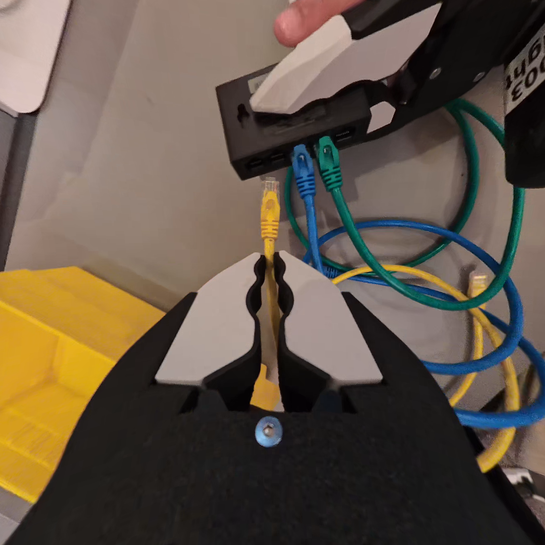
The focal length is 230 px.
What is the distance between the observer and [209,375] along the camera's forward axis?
6.4cm

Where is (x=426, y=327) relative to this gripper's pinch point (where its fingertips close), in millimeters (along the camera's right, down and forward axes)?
(162, 68, 95)

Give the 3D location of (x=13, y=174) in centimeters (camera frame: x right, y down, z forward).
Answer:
(-30.2, -11.5, 26.7)

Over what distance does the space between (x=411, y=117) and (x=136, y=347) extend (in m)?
0.22

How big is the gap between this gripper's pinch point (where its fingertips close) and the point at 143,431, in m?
0.11

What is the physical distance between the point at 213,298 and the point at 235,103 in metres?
0.12

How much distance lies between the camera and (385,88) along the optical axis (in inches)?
5.73

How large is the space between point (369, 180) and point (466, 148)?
81mm

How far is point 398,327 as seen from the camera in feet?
0.80

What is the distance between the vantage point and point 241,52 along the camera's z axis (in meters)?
0.21

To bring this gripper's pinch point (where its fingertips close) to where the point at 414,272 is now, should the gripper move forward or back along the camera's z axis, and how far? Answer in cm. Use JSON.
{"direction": "forward", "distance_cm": 6.9}

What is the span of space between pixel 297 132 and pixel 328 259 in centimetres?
13.2

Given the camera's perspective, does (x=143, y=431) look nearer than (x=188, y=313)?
Yes

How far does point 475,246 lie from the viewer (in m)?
0.19

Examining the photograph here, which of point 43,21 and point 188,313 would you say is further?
point 43,21

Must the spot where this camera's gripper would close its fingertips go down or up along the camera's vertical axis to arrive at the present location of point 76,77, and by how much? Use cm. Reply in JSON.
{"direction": "up", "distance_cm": 18.9}

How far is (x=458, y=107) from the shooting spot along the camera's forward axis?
0.19m

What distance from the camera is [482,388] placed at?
0.24 m

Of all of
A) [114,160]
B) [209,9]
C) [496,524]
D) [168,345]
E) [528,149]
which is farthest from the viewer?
[114,160]

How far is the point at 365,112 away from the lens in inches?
4.90

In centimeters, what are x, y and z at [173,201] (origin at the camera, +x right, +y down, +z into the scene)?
(-10.7, -7.7, 24.7)

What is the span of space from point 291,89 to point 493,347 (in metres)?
0.30

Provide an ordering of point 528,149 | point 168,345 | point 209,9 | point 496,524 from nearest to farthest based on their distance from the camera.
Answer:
1. point 496,524
2. point 168,345
3. point 528,149
4. point 209,9

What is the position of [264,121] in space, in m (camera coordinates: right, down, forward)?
(-0.005, -0.088, 0.133)

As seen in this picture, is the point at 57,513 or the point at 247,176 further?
the point at 247,176

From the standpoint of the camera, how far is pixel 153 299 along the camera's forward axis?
0.28 m

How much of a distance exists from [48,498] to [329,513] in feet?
0.17
